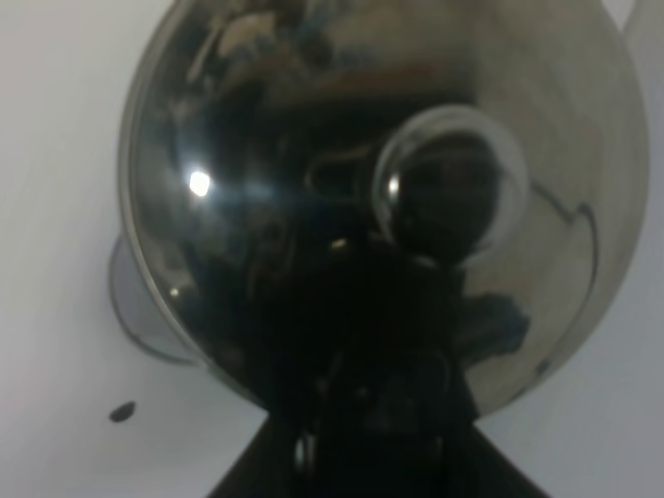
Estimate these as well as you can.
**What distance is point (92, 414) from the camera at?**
It's 24.1 centimeters away.

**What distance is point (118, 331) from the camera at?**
It's 22.8 centimeters away.

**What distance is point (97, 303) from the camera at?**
It's 21.8 centimeters away.

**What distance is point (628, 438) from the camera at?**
It's 36.6 centimeters away.

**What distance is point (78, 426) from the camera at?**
It's 24.0 centimeters away.

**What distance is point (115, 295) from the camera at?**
It's 22.0 centimeters away.

